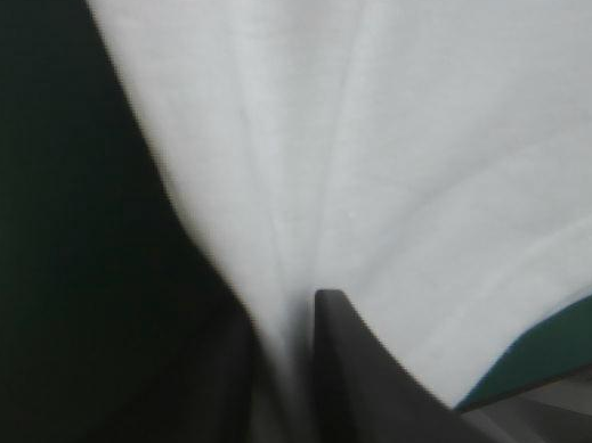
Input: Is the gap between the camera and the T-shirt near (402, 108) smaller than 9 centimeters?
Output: no
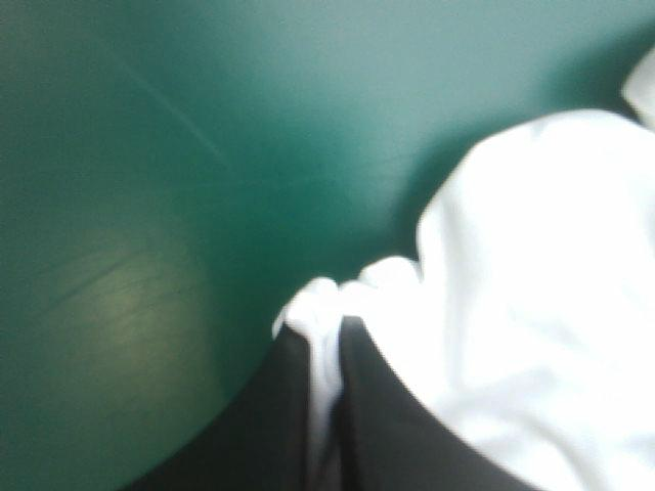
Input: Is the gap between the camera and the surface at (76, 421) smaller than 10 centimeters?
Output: no
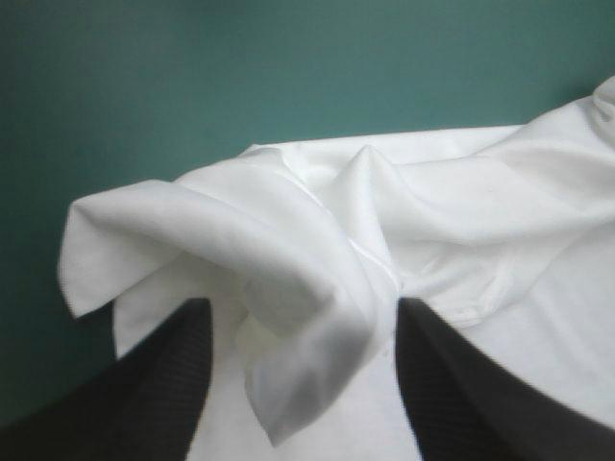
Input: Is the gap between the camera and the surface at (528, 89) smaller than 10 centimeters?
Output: no
